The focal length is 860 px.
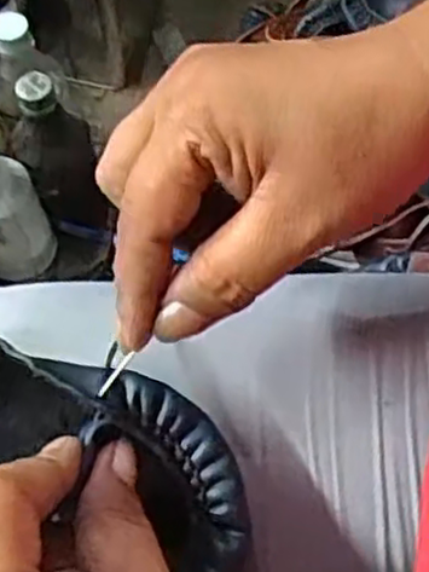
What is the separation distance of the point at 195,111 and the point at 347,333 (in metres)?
0.113

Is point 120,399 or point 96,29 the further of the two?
point 96,29

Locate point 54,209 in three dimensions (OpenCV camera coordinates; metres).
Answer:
(-0.146, -0.071, 0.814)

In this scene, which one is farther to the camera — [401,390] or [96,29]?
[96,29]

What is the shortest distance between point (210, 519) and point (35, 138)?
53.6cm

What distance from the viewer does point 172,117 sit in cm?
24.8

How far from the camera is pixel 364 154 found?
0.239m

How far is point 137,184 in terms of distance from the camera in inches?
9.98

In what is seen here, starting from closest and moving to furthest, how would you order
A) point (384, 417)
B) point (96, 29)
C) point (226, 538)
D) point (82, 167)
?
point (226, 538)
point (384, 417)
point (82, 167)
point (96, 29)

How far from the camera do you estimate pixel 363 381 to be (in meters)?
0.308

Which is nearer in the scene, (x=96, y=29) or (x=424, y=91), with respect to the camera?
(x=424, y=91)

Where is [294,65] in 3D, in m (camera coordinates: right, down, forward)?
(0.023, -0.063, 0.244)

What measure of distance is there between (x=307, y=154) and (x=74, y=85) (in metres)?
0.725

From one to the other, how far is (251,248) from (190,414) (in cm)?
6.6

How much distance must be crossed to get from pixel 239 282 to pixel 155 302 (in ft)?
0.095

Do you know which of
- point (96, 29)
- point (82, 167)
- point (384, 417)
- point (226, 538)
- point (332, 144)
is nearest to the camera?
point (332, 144)

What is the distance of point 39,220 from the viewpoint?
0.780m

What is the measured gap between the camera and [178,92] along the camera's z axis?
9.85 inches

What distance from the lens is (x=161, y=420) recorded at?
0.281 meters

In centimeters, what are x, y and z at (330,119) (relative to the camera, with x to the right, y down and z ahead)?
(3.2, -4.6, 23.5)

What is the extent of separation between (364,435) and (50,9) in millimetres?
688

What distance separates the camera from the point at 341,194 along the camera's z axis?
0.241 m

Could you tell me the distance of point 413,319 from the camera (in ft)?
1.064
